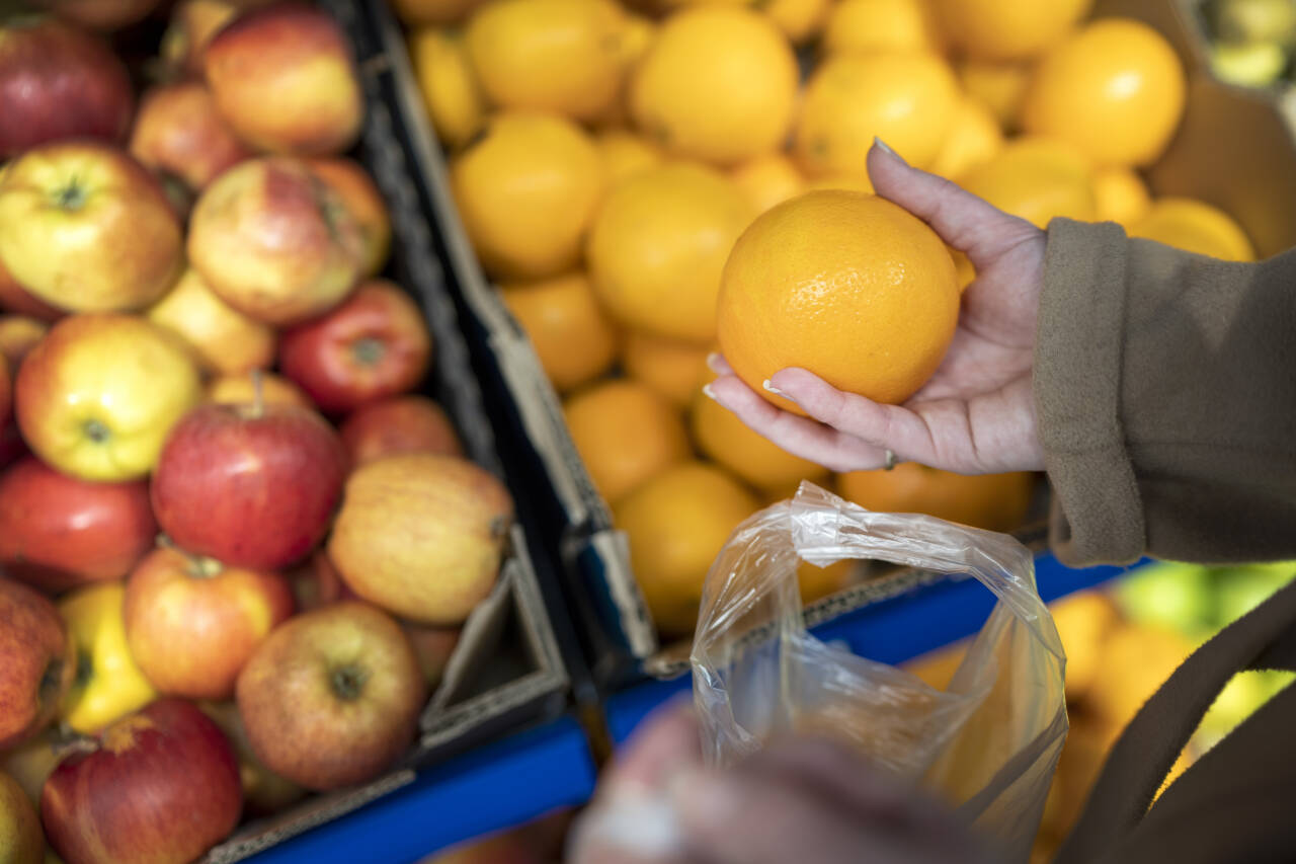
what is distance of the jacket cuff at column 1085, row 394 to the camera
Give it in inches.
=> ~12.6 inches
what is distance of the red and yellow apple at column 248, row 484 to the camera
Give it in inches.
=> ~15.2 inches
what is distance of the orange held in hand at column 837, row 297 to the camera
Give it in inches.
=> ~11.4 inches
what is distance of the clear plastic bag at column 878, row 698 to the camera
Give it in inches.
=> ~13.8 inches
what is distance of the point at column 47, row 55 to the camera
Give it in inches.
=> ~17.7 inches
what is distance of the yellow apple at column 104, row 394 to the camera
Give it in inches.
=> ~15.6 inches
